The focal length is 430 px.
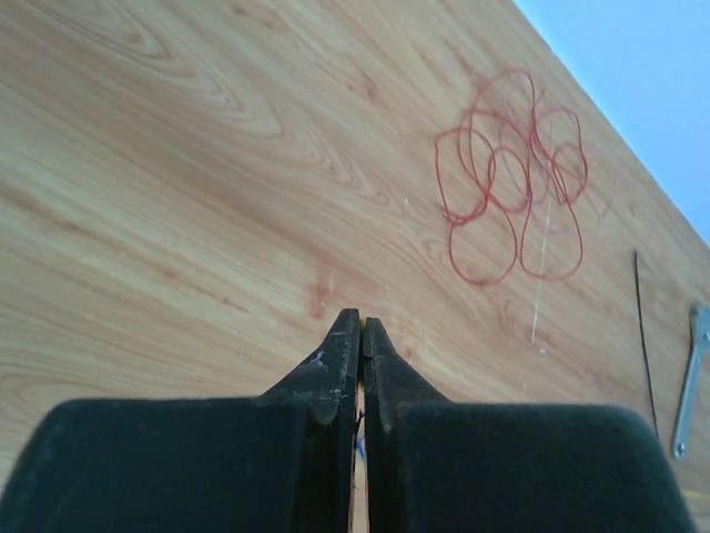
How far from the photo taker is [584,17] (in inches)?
19.82

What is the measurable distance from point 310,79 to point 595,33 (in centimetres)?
39.6

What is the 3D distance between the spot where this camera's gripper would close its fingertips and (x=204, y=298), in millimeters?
154

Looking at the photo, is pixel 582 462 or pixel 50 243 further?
pixel 50 243

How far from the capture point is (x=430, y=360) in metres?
0.364

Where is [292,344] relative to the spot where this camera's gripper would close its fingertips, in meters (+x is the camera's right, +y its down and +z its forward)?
(-0.047, 0.032, 0.148)

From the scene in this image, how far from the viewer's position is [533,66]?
501mm

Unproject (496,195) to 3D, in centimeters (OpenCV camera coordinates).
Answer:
(13.6, -7.5, 43.7)

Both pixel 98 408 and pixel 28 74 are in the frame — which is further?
pixel 28 74

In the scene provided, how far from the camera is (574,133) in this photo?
0.533m

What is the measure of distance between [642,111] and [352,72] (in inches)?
18.00

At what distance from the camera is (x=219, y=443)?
3.3 cm

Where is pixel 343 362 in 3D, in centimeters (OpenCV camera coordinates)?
(-0.4, 2.1, 9.9)

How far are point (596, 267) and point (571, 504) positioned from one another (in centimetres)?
56.7

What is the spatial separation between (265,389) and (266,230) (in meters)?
0.106

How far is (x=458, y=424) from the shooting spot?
3.3cm

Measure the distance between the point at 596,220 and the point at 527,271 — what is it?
0.165m

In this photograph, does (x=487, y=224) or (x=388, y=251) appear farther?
(x=487, y=224)

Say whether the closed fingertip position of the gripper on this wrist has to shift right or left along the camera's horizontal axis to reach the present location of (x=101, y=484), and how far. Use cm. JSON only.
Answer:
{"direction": "left", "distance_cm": 1.8}

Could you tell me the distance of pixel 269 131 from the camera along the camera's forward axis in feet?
1.003

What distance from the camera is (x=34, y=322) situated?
0.221 metres

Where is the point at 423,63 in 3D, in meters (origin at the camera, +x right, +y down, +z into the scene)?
(0.057, -0.192, 0.400)

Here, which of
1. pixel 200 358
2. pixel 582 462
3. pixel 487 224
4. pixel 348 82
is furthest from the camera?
pixel 487 224

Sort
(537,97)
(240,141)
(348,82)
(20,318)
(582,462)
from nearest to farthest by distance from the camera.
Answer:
1. (582,462)
2. (20,318)
3. (240,141)
4. (348,82)
5. (537,97)

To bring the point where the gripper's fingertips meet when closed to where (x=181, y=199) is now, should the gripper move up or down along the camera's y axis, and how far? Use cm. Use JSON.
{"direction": "up", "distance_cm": 6.3}

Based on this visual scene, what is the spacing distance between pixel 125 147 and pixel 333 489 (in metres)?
0.258

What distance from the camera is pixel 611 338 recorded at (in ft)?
1.733
